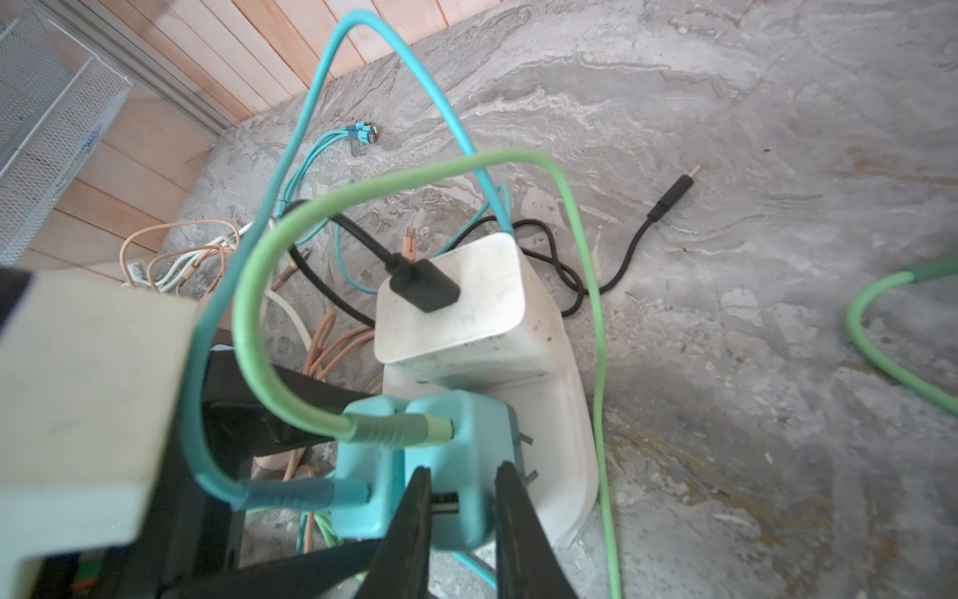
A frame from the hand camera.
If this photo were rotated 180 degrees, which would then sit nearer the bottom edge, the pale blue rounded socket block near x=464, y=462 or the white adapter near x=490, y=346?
the white adapter
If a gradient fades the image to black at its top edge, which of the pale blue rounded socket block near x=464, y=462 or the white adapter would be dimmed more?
the white adapter
